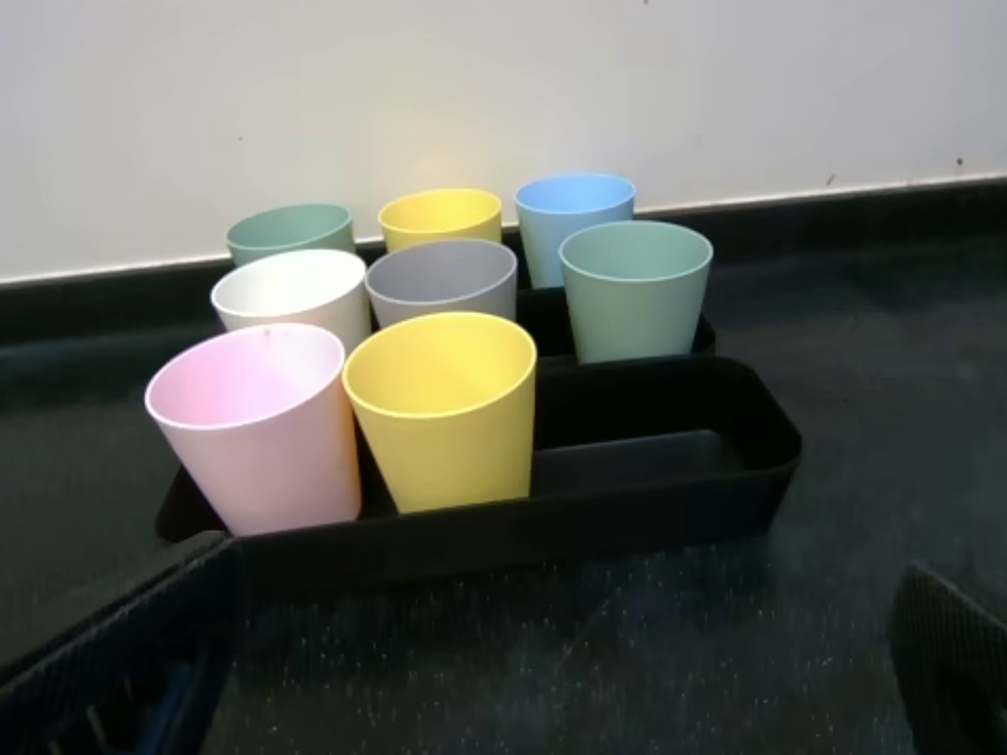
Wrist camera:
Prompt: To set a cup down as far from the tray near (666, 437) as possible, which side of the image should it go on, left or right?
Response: left

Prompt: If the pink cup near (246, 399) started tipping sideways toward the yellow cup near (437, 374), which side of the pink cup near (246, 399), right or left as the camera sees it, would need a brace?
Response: right

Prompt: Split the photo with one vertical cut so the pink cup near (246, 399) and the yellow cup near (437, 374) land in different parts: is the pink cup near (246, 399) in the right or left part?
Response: left

